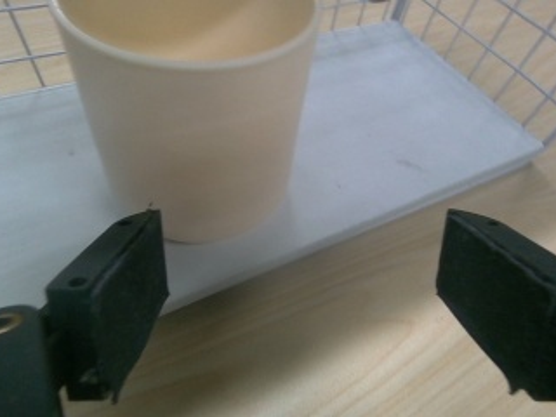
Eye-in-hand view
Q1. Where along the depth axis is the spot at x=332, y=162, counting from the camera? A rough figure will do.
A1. 20 cm.

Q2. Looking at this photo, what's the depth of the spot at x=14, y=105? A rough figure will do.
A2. 20 cm.

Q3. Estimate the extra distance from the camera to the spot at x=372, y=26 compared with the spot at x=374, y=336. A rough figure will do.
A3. 13 cm.

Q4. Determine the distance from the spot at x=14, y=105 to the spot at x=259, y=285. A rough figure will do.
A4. 17 cm.

